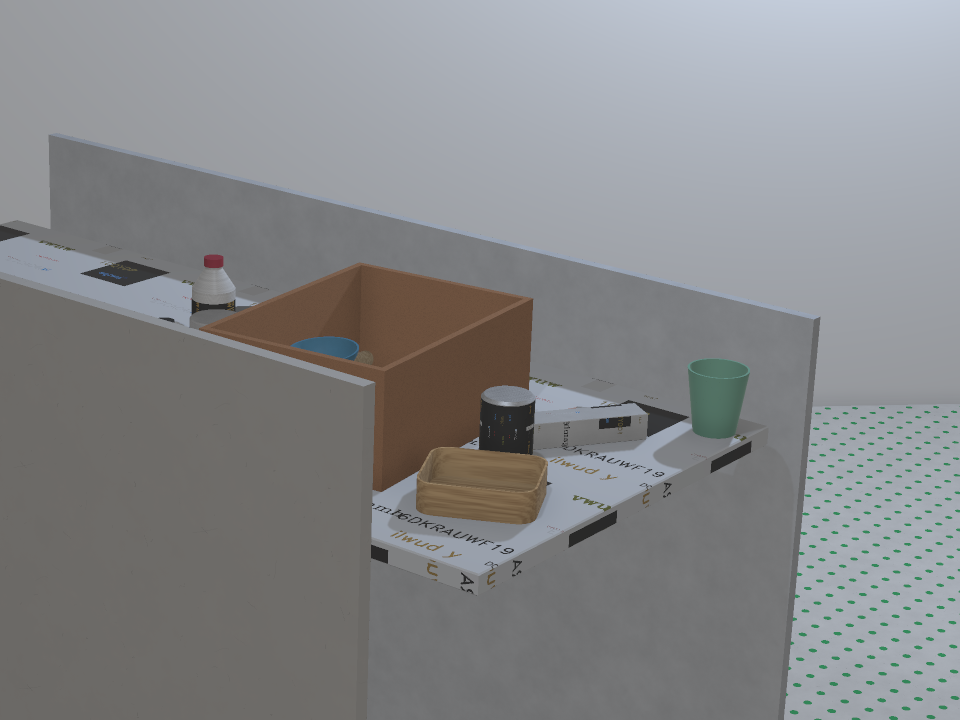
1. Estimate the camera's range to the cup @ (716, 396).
I'd estimate 3.24 meters.
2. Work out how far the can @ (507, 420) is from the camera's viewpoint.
Maybe 3.07 meters.
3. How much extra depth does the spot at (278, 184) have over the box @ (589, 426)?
2.28 meters, approximately.
